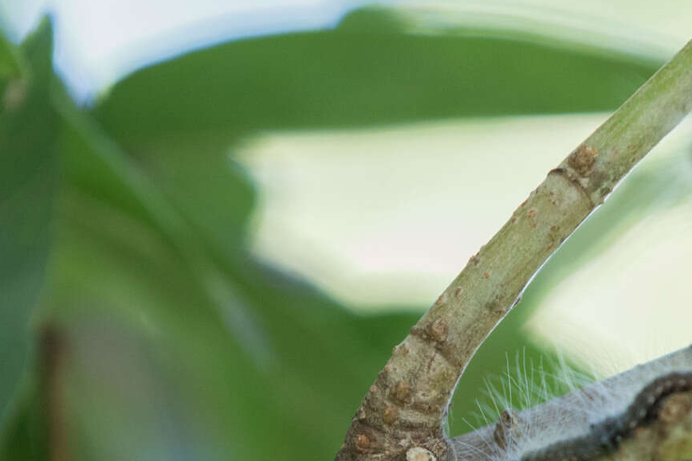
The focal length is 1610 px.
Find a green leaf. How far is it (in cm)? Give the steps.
Position in the image: (344, 92)
Edge pixels: (108, 131), (652, 58)
Span in pixels = sqrt((652 - 108)^2 + (131 - 58)^2) = 549 px
Real span ≈ 7.8 cm
Distance = focal length * real span / span in pixels = 1610 * 7.8 / 549 = 22.9 cm
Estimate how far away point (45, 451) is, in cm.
22.4
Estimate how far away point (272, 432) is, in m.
0.247
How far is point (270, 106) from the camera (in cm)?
23.2
